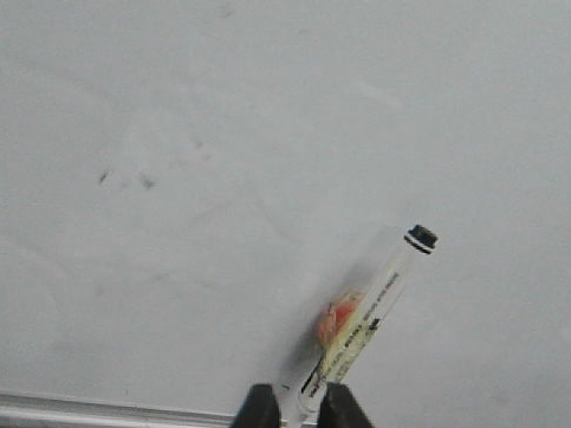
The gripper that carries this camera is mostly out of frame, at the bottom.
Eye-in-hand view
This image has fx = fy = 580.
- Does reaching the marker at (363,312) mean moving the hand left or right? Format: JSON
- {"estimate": "right"}
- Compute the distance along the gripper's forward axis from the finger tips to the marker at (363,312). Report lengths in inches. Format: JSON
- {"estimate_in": 6.5}
